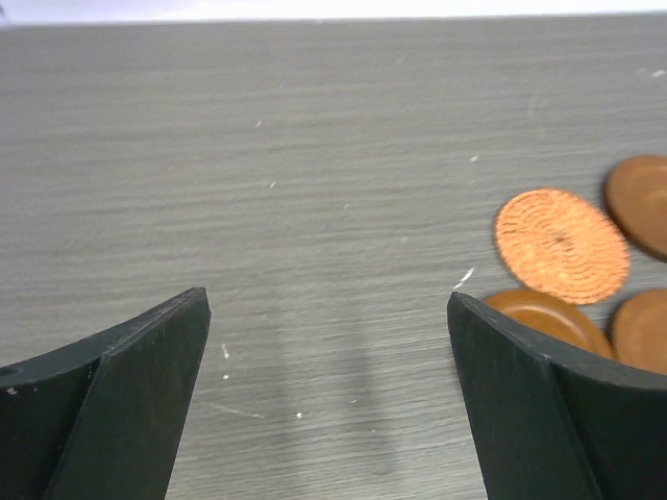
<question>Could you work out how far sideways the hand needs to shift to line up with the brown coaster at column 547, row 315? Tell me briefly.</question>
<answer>Should be 15.7 cm right.</answer>
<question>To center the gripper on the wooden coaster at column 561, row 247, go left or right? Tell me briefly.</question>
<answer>From what I can see, right.</answer>
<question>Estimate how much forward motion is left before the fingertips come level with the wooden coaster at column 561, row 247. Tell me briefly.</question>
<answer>That'd be 12.9 cm.</answer>
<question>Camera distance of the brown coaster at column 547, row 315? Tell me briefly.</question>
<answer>It's 29.3 cm away.</answer>
